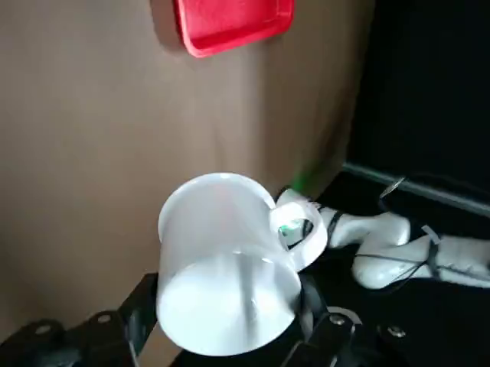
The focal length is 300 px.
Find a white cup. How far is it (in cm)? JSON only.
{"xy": [230, 286], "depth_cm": 12.8}
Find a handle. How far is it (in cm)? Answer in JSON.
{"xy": [307, 251], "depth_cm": 14.5}
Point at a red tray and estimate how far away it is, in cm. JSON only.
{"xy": [215, 26], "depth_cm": 51.0}
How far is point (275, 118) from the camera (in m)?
0.784
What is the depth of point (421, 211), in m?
1.304
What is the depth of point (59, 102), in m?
0.347
